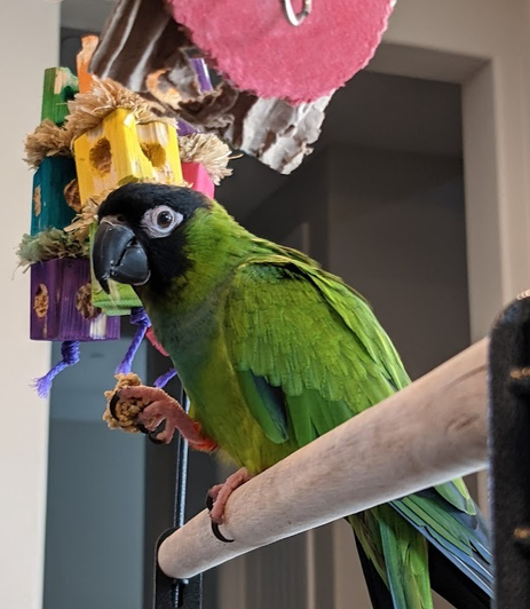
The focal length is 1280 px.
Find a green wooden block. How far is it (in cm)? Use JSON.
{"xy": [116, 294], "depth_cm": 52.9}
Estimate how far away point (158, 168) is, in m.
0.54
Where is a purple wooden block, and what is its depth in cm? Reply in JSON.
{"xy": [66, 303], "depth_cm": 54.8}
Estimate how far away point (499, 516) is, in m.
0.28
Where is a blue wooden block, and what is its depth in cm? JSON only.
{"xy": [54, 195], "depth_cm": 56.1}
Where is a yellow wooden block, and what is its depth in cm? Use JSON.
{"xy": [125, 155], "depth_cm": 52.2}
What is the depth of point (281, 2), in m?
0.35
